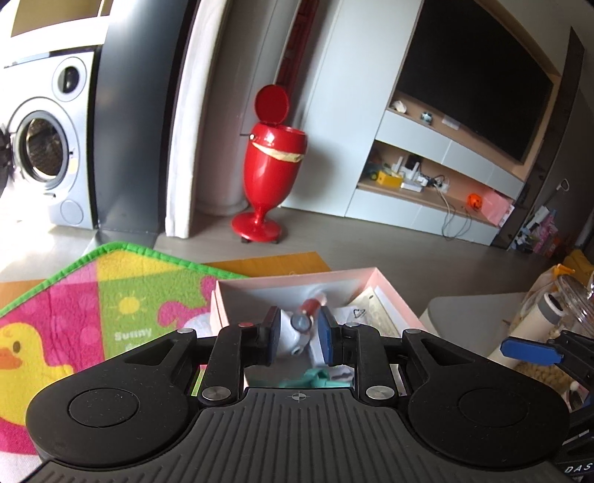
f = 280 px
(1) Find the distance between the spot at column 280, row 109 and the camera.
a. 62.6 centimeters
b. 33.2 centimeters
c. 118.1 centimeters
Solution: c
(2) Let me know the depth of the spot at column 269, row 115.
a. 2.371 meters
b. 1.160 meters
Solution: b
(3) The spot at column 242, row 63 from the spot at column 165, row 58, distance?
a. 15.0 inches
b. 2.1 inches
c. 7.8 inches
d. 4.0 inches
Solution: a
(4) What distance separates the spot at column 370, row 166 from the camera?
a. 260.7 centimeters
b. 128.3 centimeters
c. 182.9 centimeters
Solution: c
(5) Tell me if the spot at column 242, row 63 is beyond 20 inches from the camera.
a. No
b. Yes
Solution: b
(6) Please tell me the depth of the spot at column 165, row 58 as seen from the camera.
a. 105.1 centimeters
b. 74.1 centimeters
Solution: b
